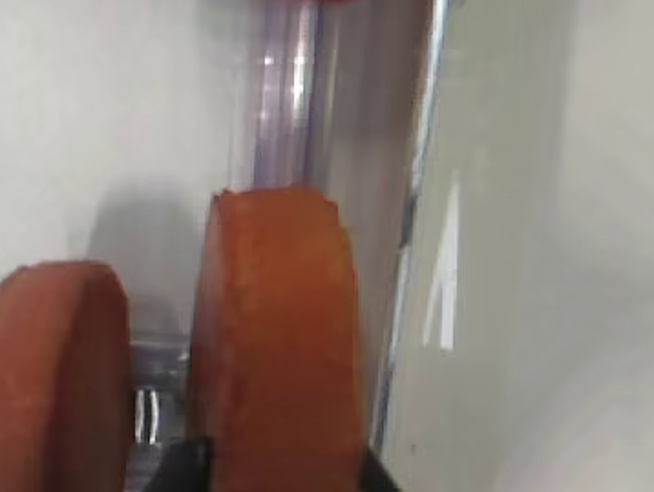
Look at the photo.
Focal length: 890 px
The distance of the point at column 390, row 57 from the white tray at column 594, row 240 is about 2.5in.
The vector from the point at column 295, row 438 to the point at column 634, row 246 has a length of 5.5in.
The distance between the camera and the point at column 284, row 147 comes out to 7.7in.
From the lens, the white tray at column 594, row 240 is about 8.3in away.
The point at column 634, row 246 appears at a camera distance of 8.3in.
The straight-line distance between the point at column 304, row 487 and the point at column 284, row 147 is 4.5in.
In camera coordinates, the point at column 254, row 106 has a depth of 7.6in.
